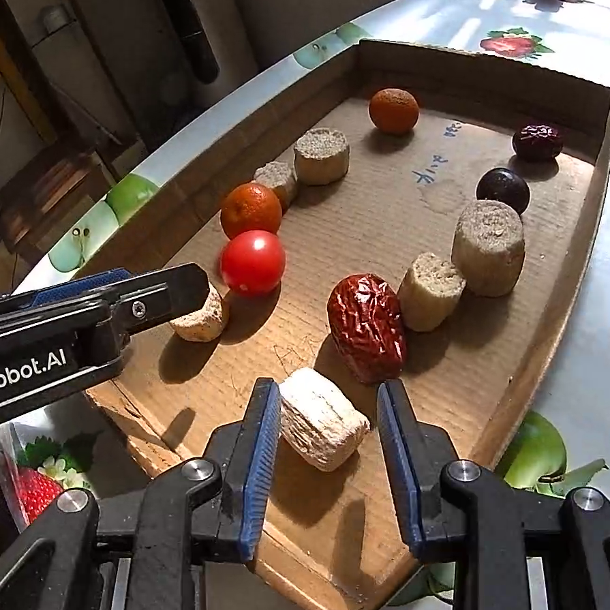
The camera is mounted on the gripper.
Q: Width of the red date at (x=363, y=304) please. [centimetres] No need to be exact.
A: 3 cm
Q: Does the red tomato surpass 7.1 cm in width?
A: no
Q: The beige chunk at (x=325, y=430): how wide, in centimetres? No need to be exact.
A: 3 cm
